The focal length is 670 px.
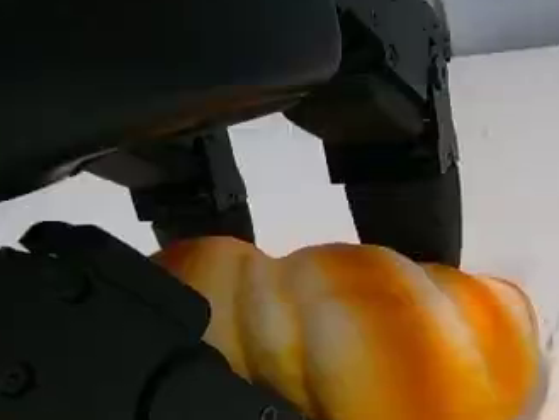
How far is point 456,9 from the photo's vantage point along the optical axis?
431 mm

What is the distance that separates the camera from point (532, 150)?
0.251 meters

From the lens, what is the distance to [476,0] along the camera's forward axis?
16.62 inches

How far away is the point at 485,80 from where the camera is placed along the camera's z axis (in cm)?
35.7

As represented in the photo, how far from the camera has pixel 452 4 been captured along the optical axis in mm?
430

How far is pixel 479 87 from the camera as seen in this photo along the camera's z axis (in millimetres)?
350

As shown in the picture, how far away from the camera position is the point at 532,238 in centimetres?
19.3

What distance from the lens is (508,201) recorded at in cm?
21.9
